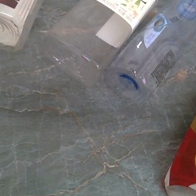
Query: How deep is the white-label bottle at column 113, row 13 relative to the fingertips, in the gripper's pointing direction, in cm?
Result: roughly 17.9 centimeters
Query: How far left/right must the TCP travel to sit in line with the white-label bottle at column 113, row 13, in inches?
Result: right 1.3 inches
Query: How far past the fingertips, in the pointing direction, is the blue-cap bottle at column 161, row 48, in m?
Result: roughly 0.158 meters
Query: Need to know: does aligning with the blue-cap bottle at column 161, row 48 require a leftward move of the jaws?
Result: no
